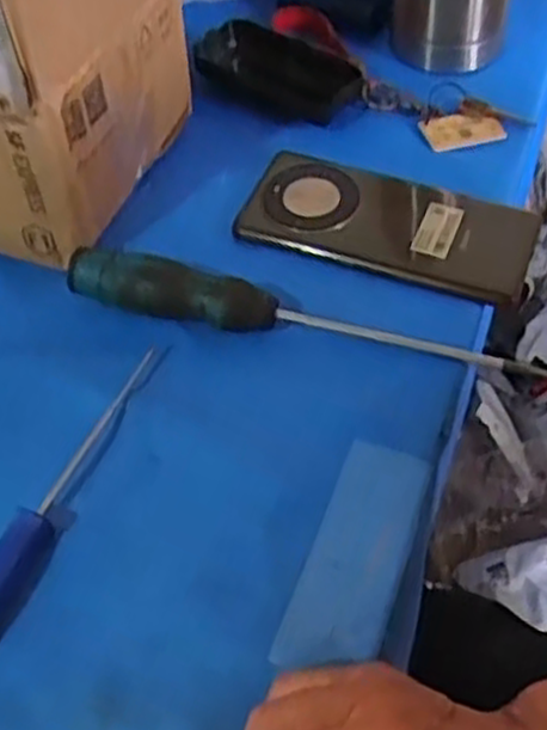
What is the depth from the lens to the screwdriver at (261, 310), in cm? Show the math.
Edges: (67, 274), (546, 373)
True span across the line of sight ≈ 25.3 cm
Apparent span = √((546 - 67)² + (373 - 274)²) = 489 px
Focal length ≈ 890 px
Depth = focal length · true span / apparent span = 890 · 25.3 / 489 = 46.0 cm
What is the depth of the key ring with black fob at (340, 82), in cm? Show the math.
Edges: (221, 25), (502, 131)
True span across the line of sight ≈ 19.5 cm
Apparent span = √((502 - 221)² + (131 - 25)²) = 300 px
Depth = focal length · true span / apparent span = 890 · 19.5 / 300 = 57.9 cm
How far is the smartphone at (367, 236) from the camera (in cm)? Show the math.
Edges: (251, 191), (529, 262)
True span across the line of sight ≈ 16.4 cm
Apparent span = √((529 - 251)² + (262 - 191)²) = 287 px
Depth = focal length · true span / apparent span = 890 · 16.4 / 287 = 50.9 cm
